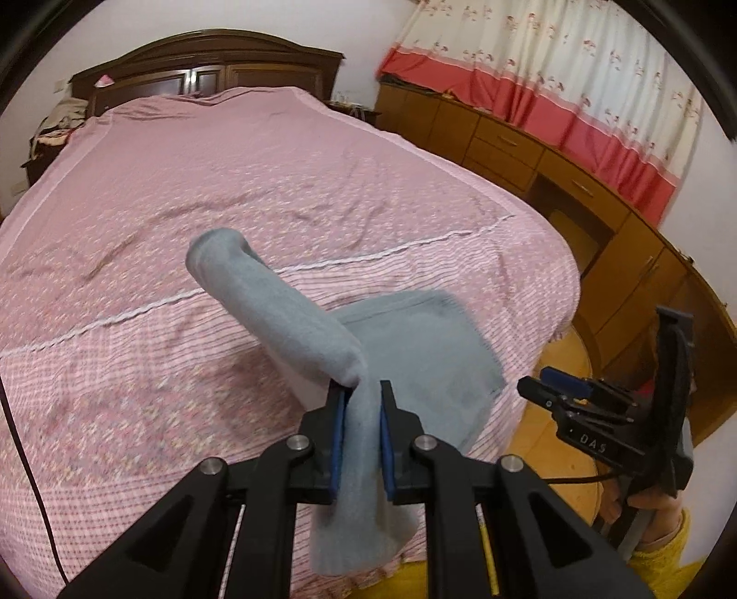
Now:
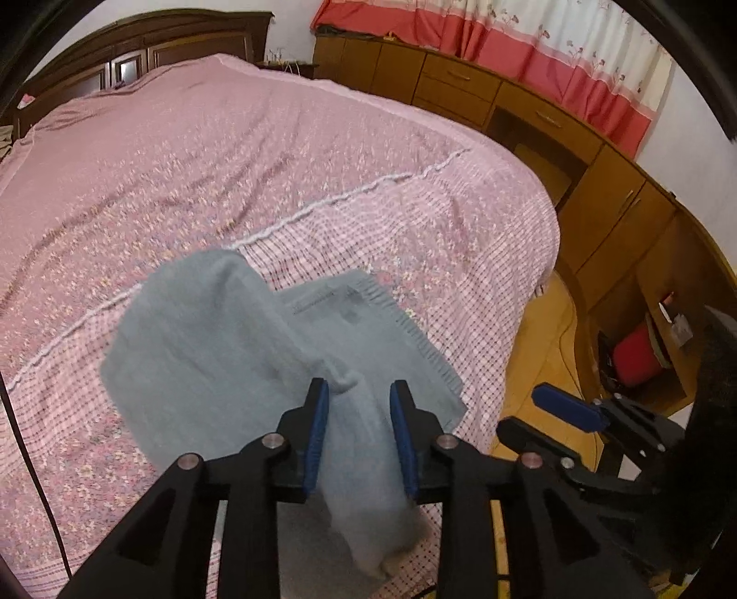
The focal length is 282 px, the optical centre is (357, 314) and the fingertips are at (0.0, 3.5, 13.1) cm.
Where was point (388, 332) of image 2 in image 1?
[462, 328]
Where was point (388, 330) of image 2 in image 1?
[462, 326]
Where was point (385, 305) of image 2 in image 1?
[461, 312]
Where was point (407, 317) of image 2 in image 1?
[473, 322]
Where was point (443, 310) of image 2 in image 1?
[491, 327]
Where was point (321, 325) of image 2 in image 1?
[418, 317]
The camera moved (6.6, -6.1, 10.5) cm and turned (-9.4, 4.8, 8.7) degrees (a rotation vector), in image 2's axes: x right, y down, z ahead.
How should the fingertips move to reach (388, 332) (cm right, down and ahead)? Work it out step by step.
Same point in image 1: (462, 328)
Lens distortion: small
Without the rotation = (462, 328) rotated by (9.4, -4.8, -8.7) degrees = (434, 268)
Shift in y = 268 - 332 = -64 px
Pixels from centre = 268 - 314 = -46 px
Depth = (focal length × move down - pixels from centre × move ahead) / shift = (282 × (-6.1) - (-46) × 10.5) / (-64) = (-1720.2 - (-483)) / (-64) = -1237.2 / (-64) = 19.3 cm
Right of the camera = (x - centre x) × depth / focal length = (388 - 357) × 19.3 / 282 = 2.1 cm
Down from the camera = (y - centre y) × depth / focal length = (332 - 314) × 19.3 / 282 = 1.2 cm
Offset = (right, down, depth) - fingertips = (2.1, 1.2, 19.3) - (0.0, 3.5, 13.1) = (2.1, -2.3, 6.2) cm
Would the fingertips close on that exact spot? no
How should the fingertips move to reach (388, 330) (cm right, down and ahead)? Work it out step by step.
Same point in image 1: (462, 326)
Lens distortion: small
Without the rotation = (462, 326) rotated by (9.4, -4.8, -8.7) degrees = (434, 266)
Shift in y = 266 - 330 = -64 px
Pixels from centre = 266 - 314 = -48 px
Depth = (focal length × move down - pixels from centre × move ahead) / shift = (282 × (-6.1) - (-48) × 10.5) / (-64) = (-1720.2 - (-504)) / (-64) = -1216.2 / (-64) = 19.0 cm
Right of the camera = (x - centre x) × depth / focal length = (388 - 357) × 19.0 / 282 = 2.1 cm
Down from the camera = (y - centre y) × depth / focal length = (330 - 314) × 19.0 / 282 = 1.1 cm
Offset = (right, down, depth) - fingertips = (2.1, 1.1, 19.0) - (0.0, 3.5, 13.1) = (2.1, -2.4, 5.9) cm
Would the fingertips close on that exact spot? no
